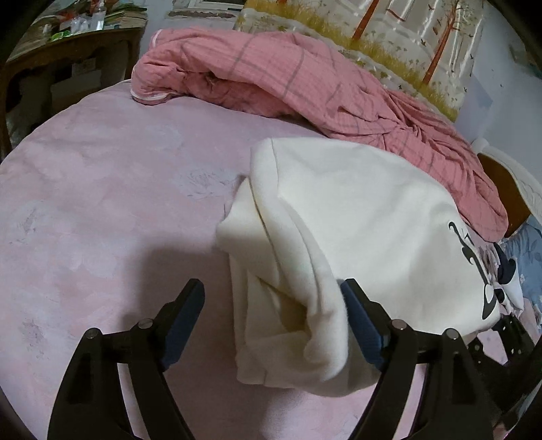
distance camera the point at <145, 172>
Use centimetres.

Close to 19.3 centimetres.

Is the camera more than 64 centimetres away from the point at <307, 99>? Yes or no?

no

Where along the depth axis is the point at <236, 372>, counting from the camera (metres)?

0.108 metres.

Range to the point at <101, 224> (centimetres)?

It's about 13.7 centimetres away.

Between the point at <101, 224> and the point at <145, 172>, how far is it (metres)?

I get 0.081 metres.

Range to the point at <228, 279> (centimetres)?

It's roughly 15.1 centimetres from the lens.

